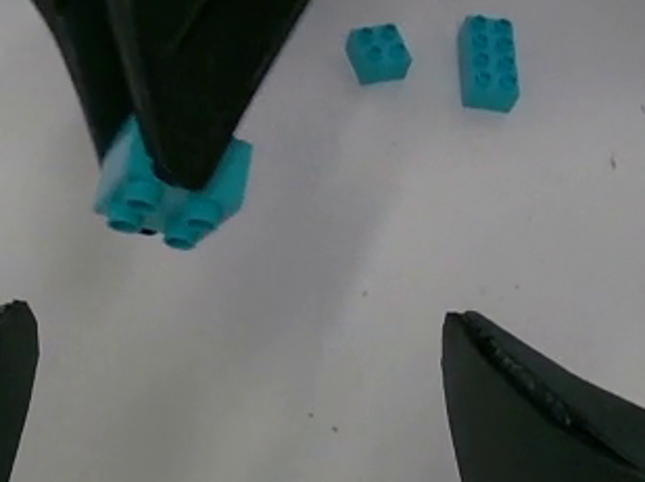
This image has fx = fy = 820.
gripper opening for the teal-blue lego near (x=487, y=46):
37 mm
the teal-blue lego near (x=487, y=46) range from camera:
531 mm
